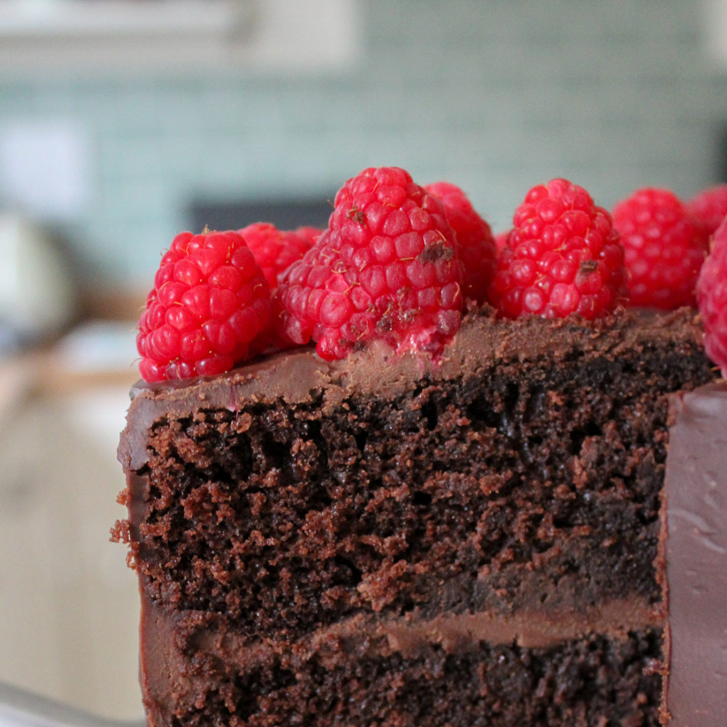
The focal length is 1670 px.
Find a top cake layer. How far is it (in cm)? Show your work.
Location: (412, 478)
Endpoints: (133, 518), (709, 378)
Span in pixels = √((709 - 133)² + (518 - 378)²) = 593 px
Real span ≈ 9.2 cm
Depth = focal length · real span / span in pixels = 1670 · 9.2 / 593 = 25.9 cm
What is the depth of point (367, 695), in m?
0.274
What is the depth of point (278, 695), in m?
0.271
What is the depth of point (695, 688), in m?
0.242
